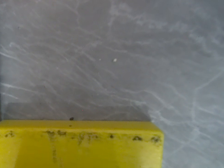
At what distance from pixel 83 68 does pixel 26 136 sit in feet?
0.156

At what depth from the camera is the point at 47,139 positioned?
72 millimetres

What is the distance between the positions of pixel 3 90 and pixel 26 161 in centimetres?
4.4

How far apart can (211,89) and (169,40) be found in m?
0.034

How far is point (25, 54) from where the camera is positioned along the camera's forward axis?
0.083 meters

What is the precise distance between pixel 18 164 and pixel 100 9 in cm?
9.0

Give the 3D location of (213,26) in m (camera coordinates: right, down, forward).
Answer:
(0.049, -0.027, 0.099)

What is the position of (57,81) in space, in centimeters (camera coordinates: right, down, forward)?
(-3.2, -0.2, 8.8)

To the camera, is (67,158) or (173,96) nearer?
(67,158)

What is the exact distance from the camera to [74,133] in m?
0.074

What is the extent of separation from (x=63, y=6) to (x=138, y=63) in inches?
2.00

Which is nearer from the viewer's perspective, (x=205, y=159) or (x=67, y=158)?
(x=67, y=158)

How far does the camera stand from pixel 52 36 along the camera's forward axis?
85mm

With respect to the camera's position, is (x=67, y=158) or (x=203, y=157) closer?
(x=67, y=158)

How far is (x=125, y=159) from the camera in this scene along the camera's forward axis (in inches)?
3.18

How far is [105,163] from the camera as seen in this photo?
7.9cm

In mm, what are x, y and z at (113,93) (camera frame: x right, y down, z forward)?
(0, 5, 94)

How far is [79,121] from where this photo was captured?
3.52 inches

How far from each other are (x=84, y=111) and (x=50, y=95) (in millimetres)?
23

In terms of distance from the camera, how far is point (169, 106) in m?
0.100

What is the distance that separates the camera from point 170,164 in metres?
0.104
